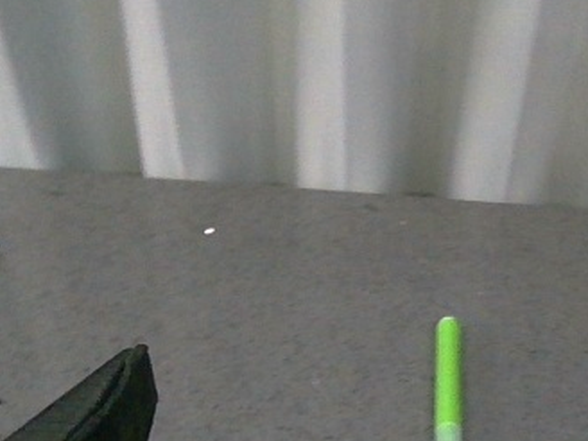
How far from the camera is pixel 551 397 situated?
1.458ft

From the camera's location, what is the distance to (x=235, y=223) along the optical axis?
2.065ft

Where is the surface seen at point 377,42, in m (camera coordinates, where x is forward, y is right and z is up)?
(0.596, 0.070, 0.149)

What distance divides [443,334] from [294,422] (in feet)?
0.400

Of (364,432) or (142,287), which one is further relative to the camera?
(142,287)

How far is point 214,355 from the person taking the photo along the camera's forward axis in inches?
19.10

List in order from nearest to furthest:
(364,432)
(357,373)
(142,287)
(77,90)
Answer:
(364,432) → (357,373) → (142,287) → (77,90)

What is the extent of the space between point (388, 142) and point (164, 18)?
0.221 metres

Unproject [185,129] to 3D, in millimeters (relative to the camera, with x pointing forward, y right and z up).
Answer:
(664, -97, 82)

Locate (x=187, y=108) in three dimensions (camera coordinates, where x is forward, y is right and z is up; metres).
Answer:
(0.655, -0.094, 0.100)

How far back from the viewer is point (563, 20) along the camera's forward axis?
0.562 metres

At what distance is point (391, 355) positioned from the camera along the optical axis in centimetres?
48.1

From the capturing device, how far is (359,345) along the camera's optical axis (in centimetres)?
49.2

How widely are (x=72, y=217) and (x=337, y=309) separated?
25.8 cm

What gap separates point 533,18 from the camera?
0.550 meters

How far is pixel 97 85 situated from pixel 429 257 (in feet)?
1.164

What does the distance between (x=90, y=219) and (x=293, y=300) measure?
0.209m

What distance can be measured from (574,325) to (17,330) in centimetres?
39.4

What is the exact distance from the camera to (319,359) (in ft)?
1.578

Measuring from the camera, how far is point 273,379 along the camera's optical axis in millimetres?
465

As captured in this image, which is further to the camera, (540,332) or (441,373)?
(540,332)

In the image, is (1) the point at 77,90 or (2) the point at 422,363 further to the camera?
(1) the point at 77,90

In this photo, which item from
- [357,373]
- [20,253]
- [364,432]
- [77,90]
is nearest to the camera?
[364,432]
